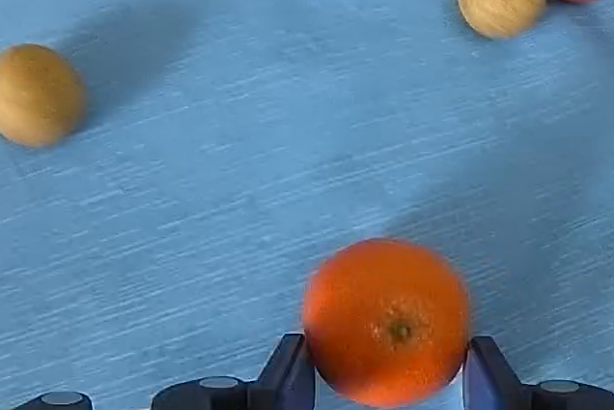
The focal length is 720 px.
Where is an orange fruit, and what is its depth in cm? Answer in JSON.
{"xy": [388, 311], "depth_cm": 13.6}
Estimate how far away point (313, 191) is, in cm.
17.9
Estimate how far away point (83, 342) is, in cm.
16.1
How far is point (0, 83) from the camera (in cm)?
16.1
